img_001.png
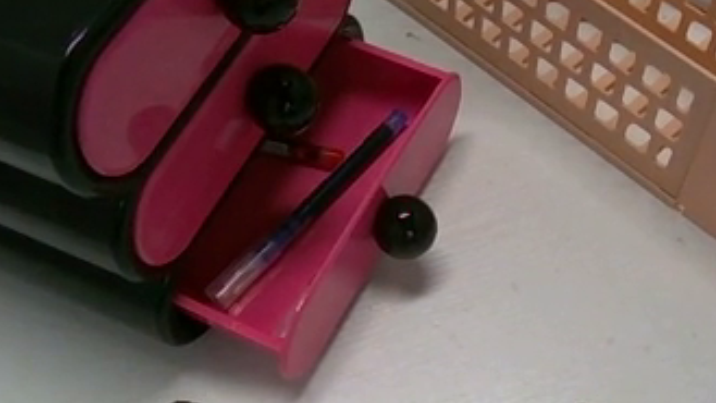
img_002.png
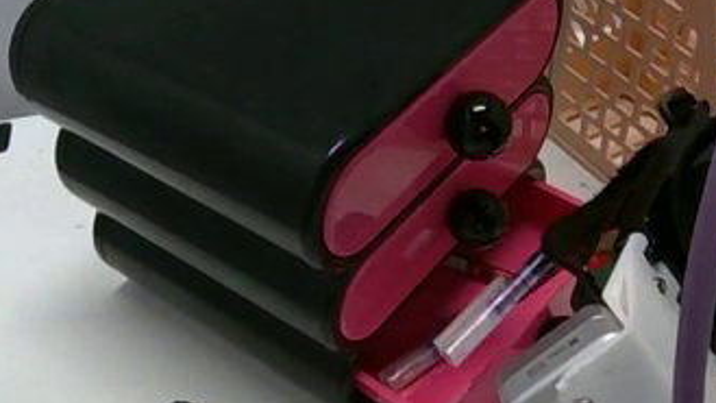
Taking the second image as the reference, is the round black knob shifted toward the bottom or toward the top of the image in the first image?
toward the bottom
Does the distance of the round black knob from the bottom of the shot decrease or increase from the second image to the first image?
decrease
